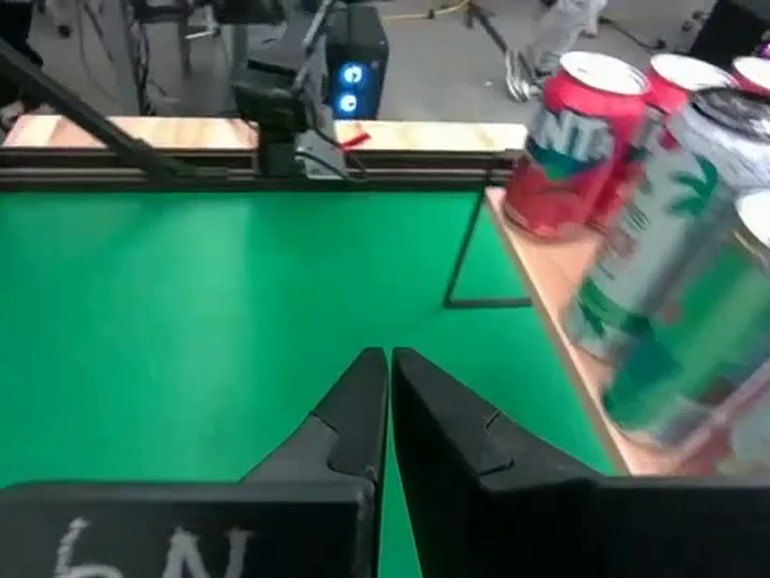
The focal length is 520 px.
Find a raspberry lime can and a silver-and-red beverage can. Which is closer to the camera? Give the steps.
Raspberry lime can: at (730, 146), depth ≈ 21.8 cm
Silver-and-red beverage can: at (587, 119), depth ≈ 32.0 cm
Depths: 21.8 < 32.0
Closer to the camera: raspberry lime can
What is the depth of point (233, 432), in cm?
42.4
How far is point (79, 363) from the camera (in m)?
0.455
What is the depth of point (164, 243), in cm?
57.2
